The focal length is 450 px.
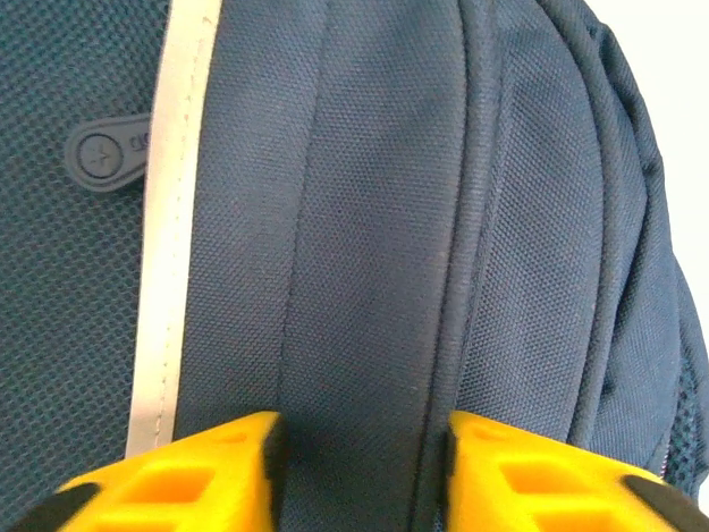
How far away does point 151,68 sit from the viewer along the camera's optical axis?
0.09 m

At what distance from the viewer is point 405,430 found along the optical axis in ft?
0.27

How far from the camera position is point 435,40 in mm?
80

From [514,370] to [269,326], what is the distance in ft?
0.17

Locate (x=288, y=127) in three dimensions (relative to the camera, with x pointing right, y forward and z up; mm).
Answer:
(-13, 86, 27)

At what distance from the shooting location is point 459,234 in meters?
0.08

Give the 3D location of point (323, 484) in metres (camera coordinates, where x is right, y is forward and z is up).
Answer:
(-0.006, 0.091, -0.045)

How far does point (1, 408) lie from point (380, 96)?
3.90 inches

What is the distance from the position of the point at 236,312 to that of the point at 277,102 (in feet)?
0.14

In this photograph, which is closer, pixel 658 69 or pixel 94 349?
pixel 94 349

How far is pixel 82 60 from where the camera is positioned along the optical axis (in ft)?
0.29

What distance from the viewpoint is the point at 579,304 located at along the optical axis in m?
0.09

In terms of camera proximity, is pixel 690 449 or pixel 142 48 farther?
pixel 690 449

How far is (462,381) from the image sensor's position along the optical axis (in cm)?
9.3

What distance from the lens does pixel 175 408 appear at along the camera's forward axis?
0.09 meters

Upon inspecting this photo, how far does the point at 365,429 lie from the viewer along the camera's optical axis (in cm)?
8.6

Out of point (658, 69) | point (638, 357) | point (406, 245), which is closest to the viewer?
point (406, 245)

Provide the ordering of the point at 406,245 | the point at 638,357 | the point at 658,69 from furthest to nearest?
the point at 658,69, the point at 638,357, the point at 406,245

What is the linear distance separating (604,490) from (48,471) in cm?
10.3

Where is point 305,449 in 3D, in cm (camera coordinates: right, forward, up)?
(-1.0, 9.1, -3.8)

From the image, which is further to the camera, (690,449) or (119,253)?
(690,449)

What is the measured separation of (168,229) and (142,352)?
2.5 cm
